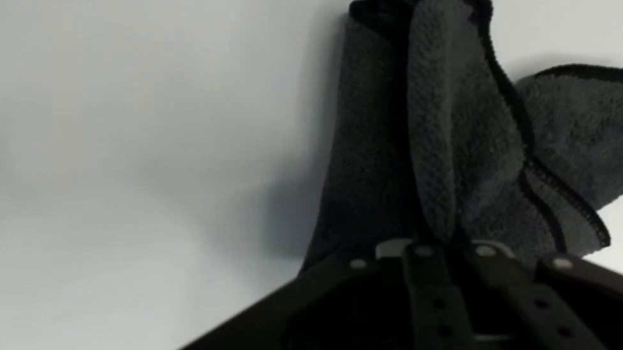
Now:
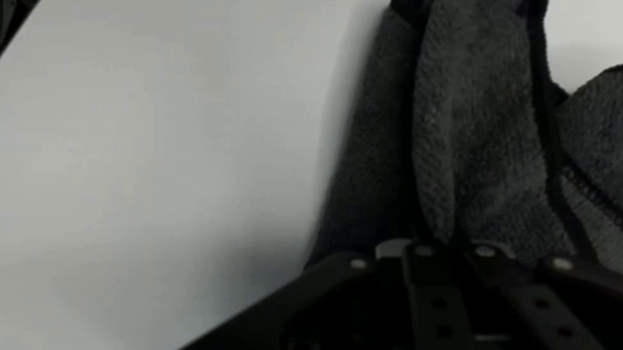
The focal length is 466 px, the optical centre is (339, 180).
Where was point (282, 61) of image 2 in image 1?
[239, 8]
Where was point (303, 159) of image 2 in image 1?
[246, 104]
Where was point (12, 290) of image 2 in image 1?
out of view
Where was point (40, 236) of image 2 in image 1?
[2, 139]
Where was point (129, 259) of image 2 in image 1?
[81, 170]
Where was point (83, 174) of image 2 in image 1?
[45, 87]
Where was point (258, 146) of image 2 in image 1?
[207, 86]
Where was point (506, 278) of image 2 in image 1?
on the gripper
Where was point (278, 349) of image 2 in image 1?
on the gripper
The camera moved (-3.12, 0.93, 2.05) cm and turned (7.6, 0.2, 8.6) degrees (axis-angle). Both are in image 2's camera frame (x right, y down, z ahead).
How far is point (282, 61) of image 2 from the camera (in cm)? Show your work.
In image 1: (239, 8)
Lens distortion: small
Without the rotation = (239, 8) rotated by (-7.6, -0.2, -8.6) degrees = (222, 91)
Shift in x = 222 - 282 = -60 px
Pixels from centre = 222 - 339 = -117 px
Depth = (focal length * move right - pixels from centre * move ahead) / shift = (466 * (-3.12) - (-117) * 2.05) / (-60) = (-1453.92 - (-239.85)) / (-60) = -1214.07 / (-60) = 20.2 cm
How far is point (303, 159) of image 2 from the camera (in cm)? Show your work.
In image 1: (246, 104)
Lens distortion: small
Without the rotation = (246, 104) rotated by (-7.6, -0.2, -8.6) degrees = (240, 181)
Shift in x = 240 - 303 = -63 px
Pixels from centre = 240 - 339 = -99 px
Depth = (focal length * move right - pixels from centre * move ahead) / shift = (466 * (-3.12) - (-99) * 2.05) / (-63) = (-1453.92 - (-202.95)) / (-63) = -1250.97 / (-63) = 19.9 cm
